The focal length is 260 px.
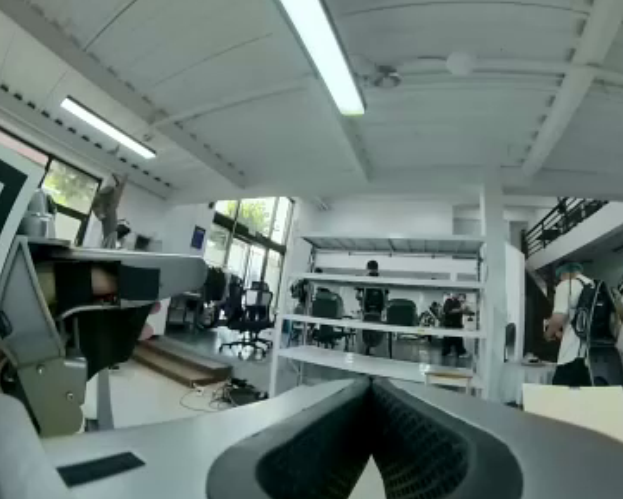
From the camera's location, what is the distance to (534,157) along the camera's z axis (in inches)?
77.35

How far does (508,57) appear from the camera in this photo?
1.262 meters

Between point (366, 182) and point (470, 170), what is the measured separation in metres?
1.289

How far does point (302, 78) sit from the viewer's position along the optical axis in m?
1.814

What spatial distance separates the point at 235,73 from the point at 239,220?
468.2 cm

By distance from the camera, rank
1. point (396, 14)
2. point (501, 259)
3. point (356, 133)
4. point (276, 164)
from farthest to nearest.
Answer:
point (276, 164) → point (356, 133) → point (501, 259) → point (396, 14)

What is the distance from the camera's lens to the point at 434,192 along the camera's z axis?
9.500 feet

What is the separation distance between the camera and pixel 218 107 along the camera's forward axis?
2555 mm

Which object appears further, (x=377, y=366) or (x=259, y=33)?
(x=377, y=366)

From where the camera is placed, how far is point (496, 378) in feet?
6.165

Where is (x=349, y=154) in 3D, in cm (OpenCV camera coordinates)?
(38.0, -102.1, 269.0)

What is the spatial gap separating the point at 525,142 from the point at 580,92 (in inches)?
37.47

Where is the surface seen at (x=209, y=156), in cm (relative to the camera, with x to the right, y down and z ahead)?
(-137.7, -121.4, 339.1)

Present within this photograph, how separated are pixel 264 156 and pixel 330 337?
9.663ft

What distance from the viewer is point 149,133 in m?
3.235

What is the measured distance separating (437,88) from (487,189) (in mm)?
1361

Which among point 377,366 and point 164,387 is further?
point 164,387

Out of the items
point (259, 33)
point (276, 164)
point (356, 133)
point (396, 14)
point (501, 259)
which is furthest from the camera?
point (276, 164)

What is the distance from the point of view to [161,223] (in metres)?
4.830

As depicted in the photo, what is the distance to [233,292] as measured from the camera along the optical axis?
4439 mm

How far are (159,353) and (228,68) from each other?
356.3 cm

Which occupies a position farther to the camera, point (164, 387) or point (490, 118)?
point (164, 387)

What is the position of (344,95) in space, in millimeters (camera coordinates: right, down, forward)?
(189, -1070, 1663)
